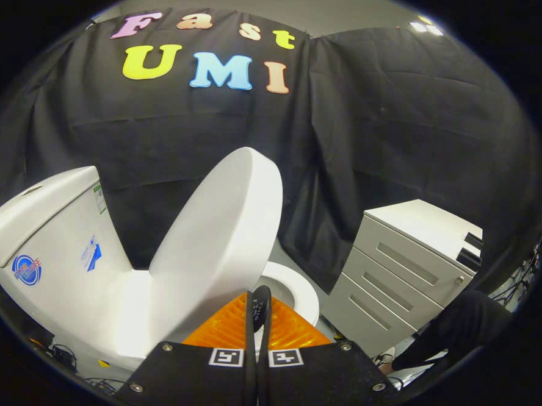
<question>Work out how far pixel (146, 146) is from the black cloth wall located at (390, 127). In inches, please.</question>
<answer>47.5 inches</answer>
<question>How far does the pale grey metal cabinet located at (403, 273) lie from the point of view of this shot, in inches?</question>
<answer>14.9 inches</answer>
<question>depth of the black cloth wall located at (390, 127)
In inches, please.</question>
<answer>33.0 inches</answer>
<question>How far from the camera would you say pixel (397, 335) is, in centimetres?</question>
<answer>34.4 centimetres</answer>
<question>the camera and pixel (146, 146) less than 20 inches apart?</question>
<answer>no</answer>
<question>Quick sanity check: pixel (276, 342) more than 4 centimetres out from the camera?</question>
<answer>yes</answer>
